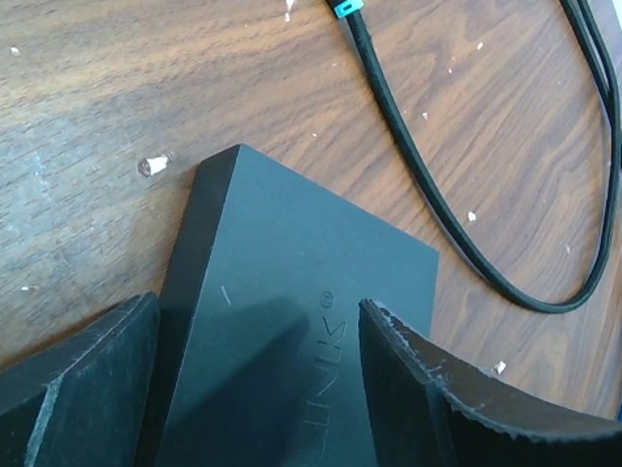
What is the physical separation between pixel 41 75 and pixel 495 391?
0.452 ft

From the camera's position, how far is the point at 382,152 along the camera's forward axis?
0.774 ft

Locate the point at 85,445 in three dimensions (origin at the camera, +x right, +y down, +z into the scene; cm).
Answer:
(-4.1, 3.8, 9.1)

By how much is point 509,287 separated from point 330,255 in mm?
161

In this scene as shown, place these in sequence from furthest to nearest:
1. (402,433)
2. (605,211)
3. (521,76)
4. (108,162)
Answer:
1. (605,211)
2. (521,76)
3. (108,162)
4. (402,433)

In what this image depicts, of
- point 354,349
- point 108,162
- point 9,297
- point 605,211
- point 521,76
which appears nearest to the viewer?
point 9,297

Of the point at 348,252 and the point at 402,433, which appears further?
the point at 348,252

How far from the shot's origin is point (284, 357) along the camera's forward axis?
0.498 ft

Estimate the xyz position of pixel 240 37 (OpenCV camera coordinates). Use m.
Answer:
(-0.026, -0.073, 0.188)

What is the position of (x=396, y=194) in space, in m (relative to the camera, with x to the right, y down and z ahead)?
(0.040, -0.018, 0.240)

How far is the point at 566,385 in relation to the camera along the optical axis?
1.101ft

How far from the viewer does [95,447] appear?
9.5 centimetres

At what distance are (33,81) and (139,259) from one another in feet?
0.190

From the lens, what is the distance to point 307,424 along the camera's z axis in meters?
0.154

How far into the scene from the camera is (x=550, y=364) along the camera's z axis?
0.325 metres

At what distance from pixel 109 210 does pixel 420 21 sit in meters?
0.200

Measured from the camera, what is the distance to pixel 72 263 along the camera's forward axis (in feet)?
0.456

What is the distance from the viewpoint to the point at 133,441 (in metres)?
0.120

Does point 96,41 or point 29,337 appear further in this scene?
point 96,41

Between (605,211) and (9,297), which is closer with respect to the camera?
(9,297)

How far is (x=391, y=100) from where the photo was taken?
236mm

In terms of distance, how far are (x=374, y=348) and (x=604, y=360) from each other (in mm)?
331

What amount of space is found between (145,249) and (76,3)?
7.7cm
